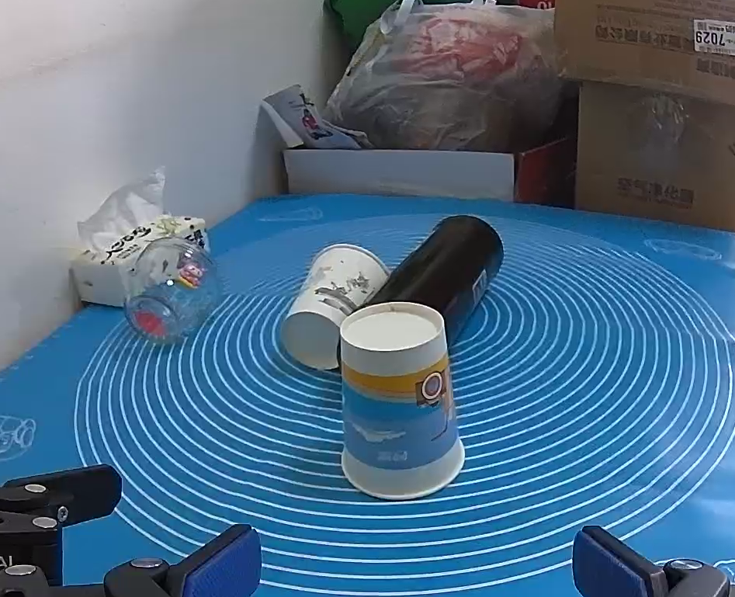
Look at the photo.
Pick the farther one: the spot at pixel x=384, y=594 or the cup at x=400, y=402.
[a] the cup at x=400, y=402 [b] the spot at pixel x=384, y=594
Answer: [a] the cup at x=400, y=402
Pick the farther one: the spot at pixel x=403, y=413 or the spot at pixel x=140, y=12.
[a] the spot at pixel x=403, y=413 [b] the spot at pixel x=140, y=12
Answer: [b] the spot at pixel x=140, y=12
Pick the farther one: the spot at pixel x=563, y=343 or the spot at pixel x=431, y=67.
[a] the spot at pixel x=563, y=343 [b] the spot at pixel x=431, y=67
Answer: [b] the spot at pixel x=431, y=67
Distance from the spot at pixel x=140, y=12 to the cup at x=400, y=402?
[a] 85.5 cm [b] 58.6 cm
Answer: [b] 58.6 cm
